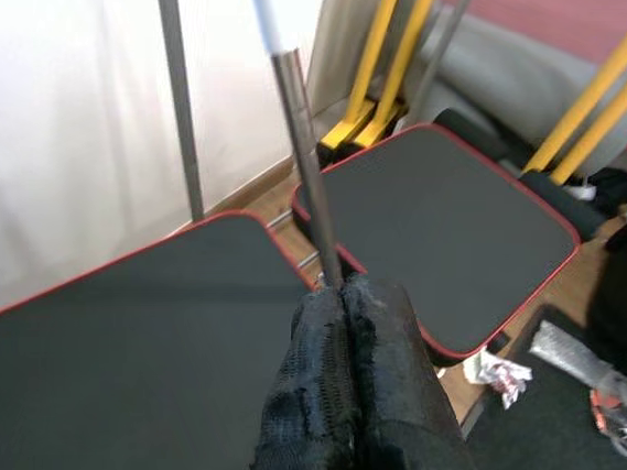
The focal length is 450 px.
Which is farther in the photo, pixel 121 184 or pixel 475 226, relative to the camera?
pixel 121 184

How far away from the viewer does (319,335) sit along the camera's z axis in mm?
80

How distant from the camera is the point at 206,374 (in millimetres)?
386

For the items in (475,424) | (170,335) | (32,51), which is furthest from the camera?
(475,424)

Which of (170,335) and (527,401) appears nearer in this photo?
(170,335)

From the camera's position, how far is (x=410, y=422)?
0.062 metres

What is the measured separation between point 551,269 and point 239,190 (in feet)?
2.399

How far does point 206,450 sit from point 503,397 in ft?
2.330

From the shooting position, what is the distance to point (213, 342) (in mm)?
404

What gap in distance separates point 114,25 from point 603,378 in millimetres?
1121

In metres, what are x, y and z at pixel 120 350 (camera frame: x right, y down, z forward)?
(-0.164, 0.098, 0.384)

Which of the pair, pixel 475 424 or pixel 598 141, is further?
pixel 598 141

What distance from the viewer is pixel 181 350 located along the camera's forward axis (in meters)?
0.394

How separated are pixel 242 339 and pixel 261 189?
0.763 m

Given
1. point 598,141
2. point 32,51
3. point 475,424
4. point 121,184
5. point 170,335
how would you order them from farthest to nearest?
point 598,141
point 475,424
point 121,184
point 32,51
point 170,335

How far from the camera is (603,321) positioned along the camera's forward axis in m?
0.992

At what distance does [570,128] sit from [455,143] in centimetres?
55.8

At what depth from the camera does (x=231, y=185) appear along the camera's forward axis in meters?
1.030

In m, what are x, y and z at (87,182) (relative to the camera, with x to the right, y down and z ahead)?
(-0.346, -0.082, 0.686)

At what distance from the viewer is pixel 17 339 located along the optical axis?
376 mm

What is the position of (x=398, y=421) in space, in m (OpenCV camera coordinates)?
(0.012, 0.026, 0.062)

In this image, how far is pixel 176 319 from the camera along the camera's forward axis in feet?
1.346

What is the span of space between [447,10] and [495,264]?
825mm
